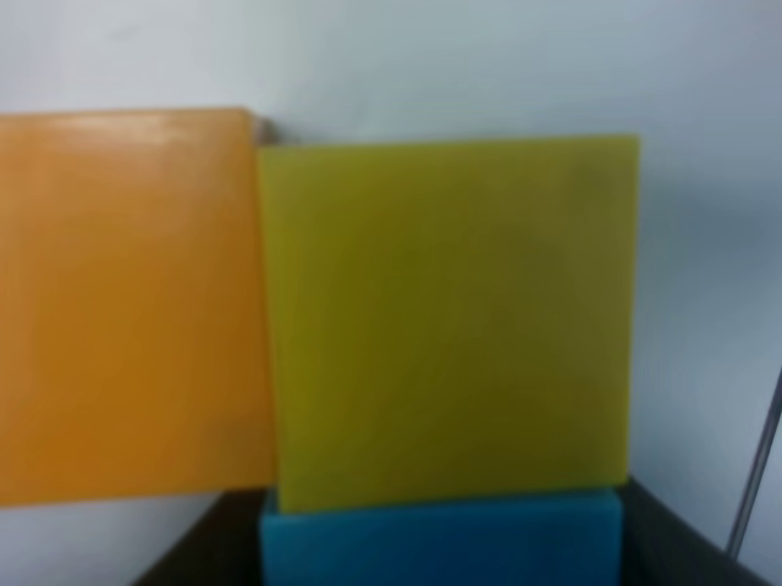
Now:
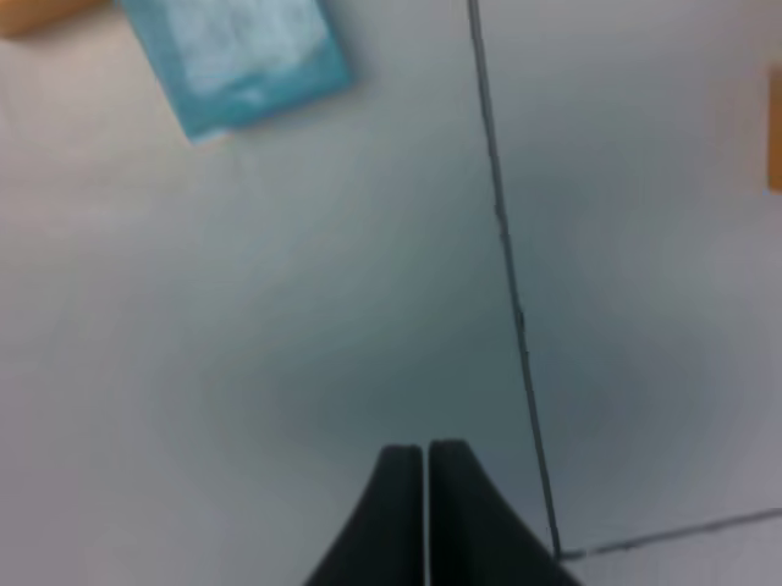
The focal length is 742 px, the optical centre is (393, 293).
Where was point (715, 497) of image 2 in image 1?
out of view
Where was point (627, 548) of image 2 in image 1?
out of view
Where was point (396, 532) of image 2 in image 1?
on the gripper
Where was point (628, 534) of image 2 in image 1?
out of view
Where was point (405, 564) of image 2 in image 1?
on the gripper
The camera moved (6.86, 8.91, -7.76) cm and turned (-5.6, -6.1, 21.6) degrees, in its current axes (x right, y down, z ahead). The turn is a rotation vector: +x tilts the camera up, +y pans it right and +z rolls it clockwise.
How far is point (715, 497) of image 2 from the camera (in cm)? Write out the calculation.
Match in image 1: out of view, so can't triangulate
Estimated depth ≈ 26.7 cm
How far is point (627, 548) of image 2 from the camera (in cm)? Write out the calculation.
Match in image 1: out of view, so can't triangulate
Estimated depth ≈ 26.8 cm
